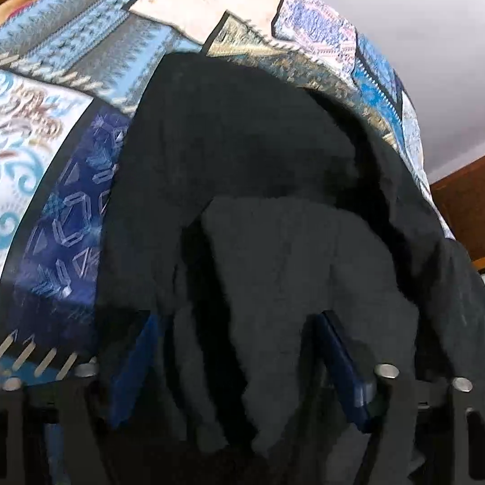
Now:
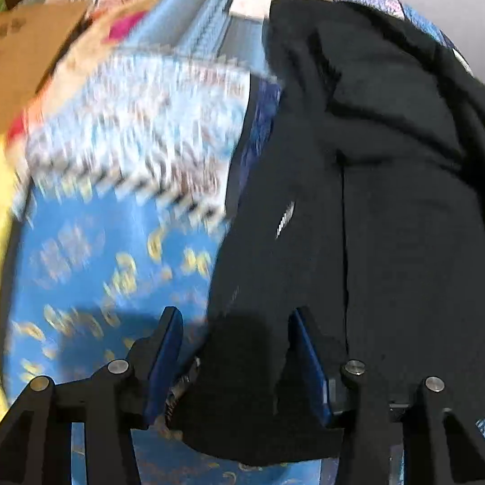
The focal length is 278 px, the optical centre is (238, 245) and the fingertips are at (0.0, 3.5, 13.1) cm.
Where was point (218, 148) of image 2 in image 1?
out of view
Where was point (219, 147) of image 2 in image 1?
out of view
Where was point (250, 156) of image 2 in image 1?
[42, 242]
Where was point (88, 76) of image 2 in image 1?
out of view
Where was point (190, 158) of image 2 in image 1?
out of view
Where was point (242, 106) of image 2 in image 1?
[43, 163]
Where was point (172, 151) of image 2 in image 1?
out of view
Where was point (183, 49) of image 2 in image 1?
[29, 63]
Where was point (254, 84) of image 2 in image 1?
[86, 118]
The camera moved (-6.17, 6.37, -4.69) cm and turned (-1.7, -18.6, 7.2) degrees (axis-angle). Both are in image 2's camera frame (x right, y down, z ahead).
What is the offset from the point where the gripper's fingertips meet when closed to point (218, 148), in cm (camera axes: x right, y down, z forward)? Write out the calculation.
Match in image 1: out of view, so can't triangulate
Depth ≈ 15.4 cm
Right of the camera ≈ -1.2 cm
Down from the camera ≈ -5.6 cm
Offset = (right, down, depth) - fingertips = (-1.2, -5.6, 15.4) - (0.0, 3.5, 13.1) = (-1.2, -9.1, 2.3) cm
Between the fingers? no
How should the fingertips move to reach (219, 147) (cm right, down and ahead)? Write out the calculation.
Match in image 1: out of view, so can't triangulate
Depth ≈ 15.4 cm
Right of the camera ≈ -1.1 cm
Down from the camera ≈ -5.7 cm
Offset = (right, down, depth) - fingertips = (-1.1, -5.7, 15.4) - (0.0, 3.5, 13.1) = (-1.1, -9.2, 2.3) cm
Between the fingers? no
